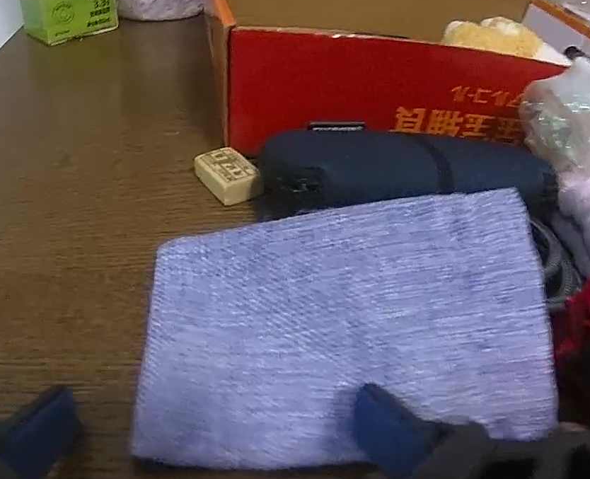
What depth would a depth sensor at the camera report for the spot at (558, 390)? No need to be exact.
roughly 7 inches
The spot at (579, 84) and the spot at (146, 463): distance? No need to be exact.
roughly 10 inches
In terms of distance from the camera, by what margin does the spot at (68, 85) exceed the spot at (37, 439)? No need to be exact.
roughly 9 inches
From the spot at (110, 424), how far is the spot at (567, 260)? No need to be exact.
roughly 8 inches
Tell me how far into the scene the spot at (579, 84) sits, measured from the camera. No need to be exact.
roughly 9 inches
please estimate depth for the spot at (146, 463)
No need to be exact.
roughly 6 inches
